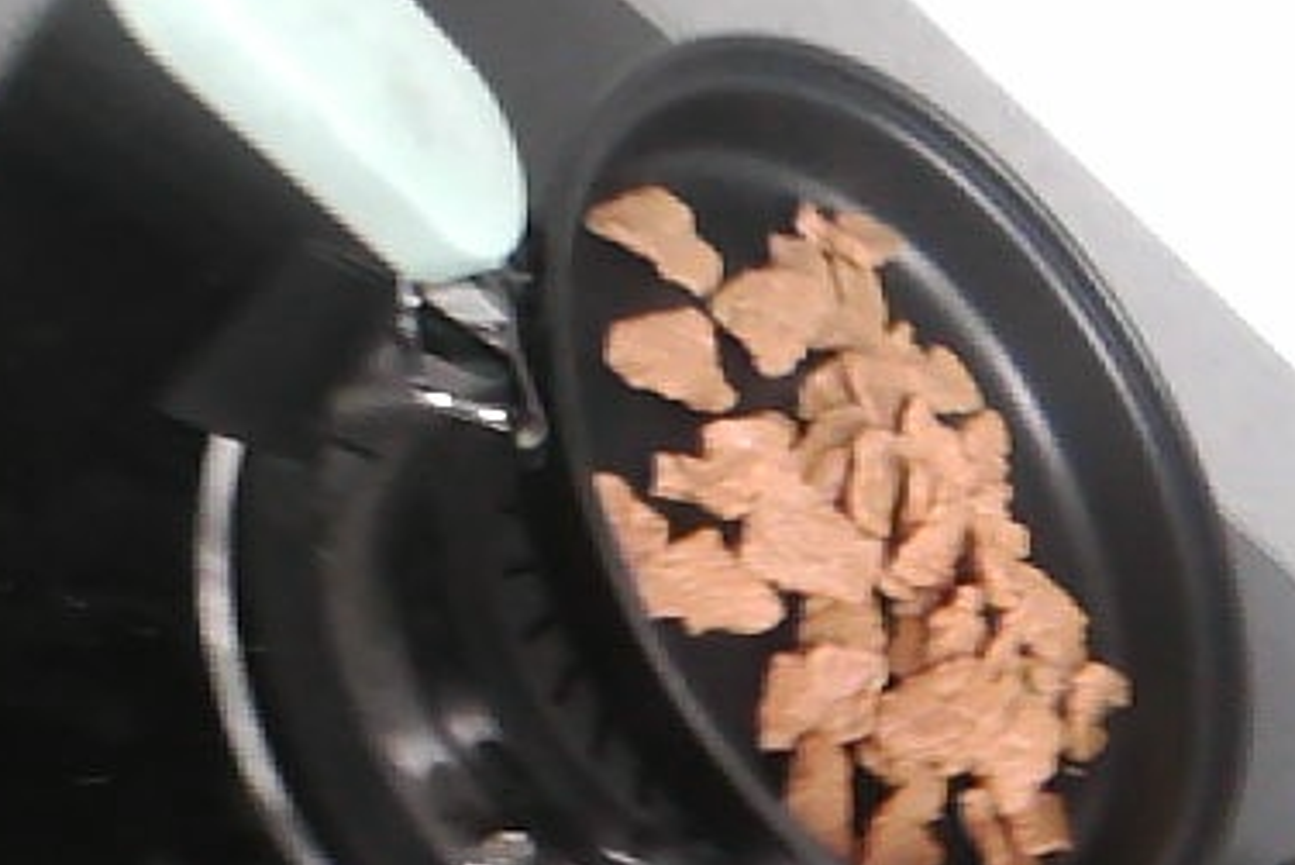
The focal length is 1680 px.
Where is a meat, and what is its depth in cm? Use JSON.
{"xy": [642, 218], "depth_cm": 28.2}
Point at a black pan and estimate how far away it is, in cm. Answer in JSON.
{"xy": [755, 129], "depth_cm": 29.8}
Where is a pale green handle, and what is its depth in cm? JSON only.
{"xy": [266, 8], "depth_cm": 17.8}
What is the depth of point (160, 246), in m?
0.30
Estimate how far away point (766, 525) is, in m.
0.27
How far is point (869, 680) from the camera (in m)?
0.27
